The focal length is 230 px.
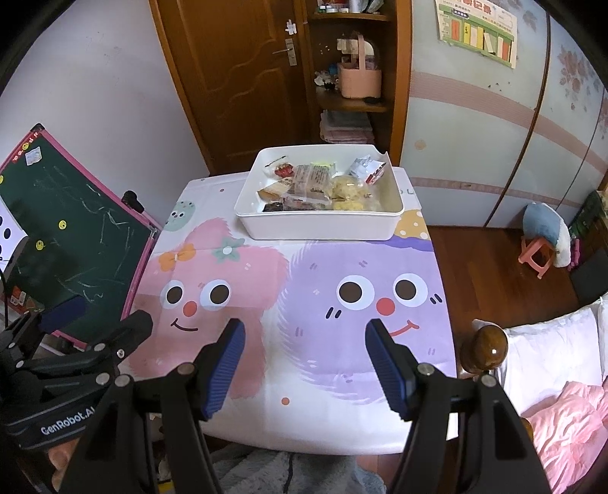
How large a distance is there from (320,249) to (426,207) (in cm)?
100.0

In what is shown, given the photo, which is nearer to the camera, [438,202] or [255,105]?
[438,202]

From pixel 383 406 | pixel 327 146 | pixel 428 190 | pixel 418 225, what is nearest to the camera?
pixel 383 406

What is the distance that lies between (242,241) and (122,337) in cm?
40.6

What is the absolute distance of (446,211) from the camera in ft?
3.802

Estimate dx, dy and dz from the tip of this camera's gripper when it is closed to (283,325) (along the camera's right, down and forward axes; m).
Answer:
(-0.037, 0.071, 0.248)

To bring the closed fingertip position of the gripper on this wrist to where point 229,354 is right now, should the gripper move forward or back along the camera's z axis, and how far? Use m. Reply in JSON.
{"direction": "back", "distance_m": 0.031}

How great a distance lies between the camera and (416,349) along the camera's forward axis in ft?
1.071

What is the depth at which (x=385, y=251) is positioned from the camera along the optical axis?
0.434 metres

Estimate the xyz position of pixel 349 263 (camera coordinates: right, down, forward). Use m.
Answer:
(0.082, 0.004, 0.428)

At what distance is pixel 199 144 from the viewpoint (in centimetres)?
148.3

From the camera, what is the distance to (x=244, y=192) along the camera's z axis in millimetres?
456

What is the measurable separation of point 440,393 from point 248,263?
42.6cm

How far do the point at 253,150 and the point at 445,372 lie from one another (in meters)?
1.744

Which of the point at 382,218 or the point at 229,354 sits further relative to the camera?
the point at 382,218

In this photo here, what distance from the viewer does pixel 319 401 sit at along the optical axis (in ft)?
0.997

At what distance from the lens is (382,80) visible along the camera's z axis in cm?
72.1

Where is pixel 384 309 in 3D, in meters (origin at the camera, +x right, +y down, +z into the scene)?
(0.135, 0.081, 0.372)

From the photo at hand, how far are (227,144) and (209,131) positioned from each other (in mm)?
175

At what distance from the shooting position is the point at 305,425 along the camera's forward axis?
11.18 inches

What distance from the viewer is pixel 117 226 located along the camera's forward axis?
0.594m

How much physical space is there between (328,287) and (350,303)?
5.0cm

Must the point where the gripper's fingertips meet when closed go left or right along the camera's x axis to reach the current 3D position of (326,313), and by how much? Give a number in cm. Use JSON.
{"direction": "right", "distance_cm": 3.5}

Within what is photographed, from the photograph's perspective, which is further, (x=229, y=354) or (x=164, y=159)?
(x=164, y=159)

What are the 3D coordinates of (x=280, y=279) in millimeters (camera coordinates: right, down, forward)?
(-45, 32, 427)

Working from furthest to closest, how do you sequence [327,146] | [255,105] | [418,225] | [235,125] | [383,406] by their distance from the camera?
[235,125]
[255,105]
[327,146]
[418,225]
[383,406]

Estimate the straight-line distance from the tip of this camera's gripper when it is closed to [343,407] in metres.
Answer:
0.251
